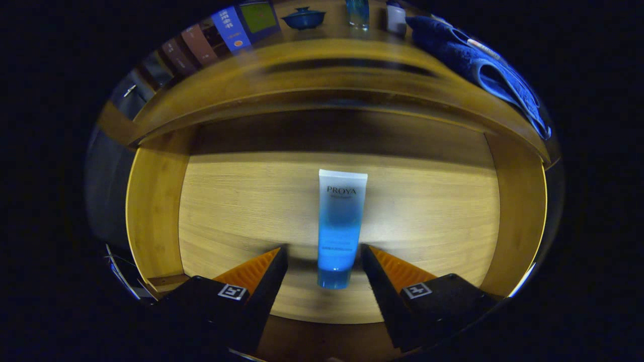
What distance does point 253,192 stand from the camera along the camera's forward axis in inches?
6.99

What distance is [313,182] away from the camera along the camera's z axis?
0.557 ft

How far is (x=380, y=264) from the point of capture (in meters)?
0.110

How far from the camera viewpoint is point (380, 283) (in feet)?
0.307

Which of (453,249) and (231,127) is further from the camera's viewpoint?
(231,127)

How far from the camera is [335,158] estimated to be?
169 mm

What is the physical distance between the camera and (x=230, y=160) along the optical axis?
0.188 metres

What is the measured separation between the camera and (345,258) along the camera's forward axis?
12.9 cm

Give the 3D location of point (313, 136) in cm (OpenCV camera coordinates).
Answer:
(-1.3, -6.6, 17.6)

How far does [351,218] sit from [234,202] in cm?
14.2

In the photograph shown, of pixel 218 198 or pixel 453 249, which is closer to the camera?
pixel 453 249

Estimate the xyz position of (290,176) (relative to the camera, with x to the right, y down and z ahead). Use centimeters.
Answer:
(-3.7, -1.4, 17.4)

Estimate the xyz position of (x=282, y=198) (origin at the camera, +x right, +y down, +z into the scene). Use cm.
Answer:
(-4.6, 1.4, 17.2)

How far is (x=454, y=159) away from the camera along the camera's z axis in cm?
15.1

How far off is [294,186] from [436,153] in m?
0.167

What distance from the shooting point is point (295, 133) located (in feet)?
0.588

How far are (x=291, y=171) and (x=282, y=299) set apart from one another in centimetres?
18.6

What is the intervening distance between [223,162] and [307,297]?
226 mm

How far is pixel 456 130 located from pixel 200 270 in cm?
46.1

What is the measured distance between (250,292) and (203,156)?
0.230m
